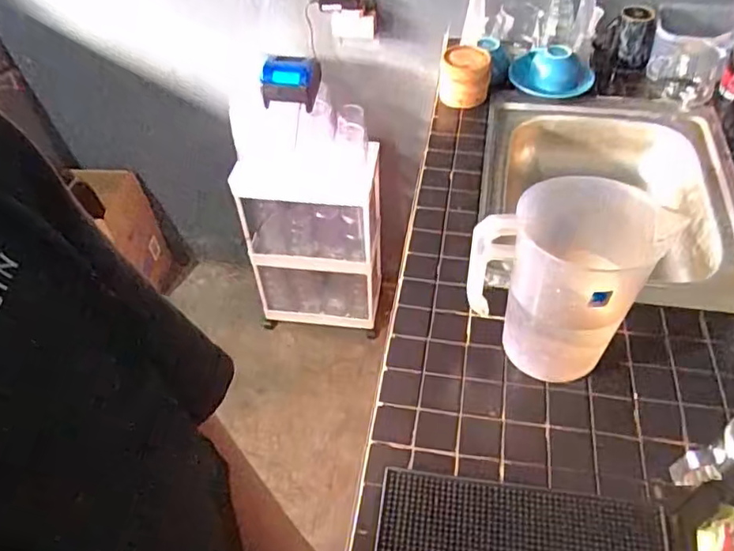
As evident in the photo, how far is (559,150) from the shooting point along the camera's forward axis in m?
1.146

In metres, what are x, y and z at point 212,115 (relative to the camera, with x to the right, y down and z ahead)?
(-0.434, -0.450, 1.634)

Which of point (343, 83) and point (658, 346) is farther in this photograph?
point (343, 83)

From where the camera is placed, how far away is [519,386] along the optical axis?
2.306ft

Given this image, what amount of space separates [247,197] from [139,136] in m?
0.499

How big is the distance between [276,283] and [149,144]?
1.903 feet

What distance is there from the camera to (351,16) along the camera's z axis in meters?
1.270

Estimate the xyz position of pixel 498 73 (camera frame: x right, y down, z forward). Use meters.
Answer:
(0.267, -0.408, 1.183)

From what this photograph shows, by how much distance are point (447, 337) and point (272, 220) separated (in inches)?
37.13

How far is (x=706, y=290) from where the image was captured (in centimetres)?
80.0

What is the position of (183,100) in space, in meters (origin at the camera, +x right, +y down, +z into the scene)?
(-0.522, -0.495, 1.655)

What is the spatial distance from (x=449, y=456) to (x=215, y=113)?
128.5 centimetres

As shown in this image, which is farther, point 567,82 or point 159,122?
point 159,122

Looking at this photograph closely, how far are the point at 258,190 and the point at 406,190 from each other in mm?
443

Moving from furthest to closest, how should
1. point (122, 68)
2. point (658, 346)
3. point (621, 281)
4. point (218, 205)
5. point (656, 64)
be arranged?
point (218, 205)
point (122, 68)
point (656, 64)
point (658, 346)
point (621, 281)

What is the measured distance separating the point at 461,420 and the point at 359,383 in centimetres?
106.1

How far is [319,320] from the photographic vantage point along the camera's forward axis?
72.75 inches

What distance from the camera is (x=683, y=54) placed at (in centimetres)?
109.4

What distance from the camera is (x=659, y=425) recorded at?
665mm

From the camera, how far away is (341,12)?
1270 mm

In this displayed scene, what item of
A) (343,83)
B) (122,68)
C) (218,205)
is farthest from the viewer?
(218,205)

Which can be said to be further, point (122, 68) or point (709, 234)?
point (122, 68)

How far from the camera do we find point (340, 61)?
1.443 metres
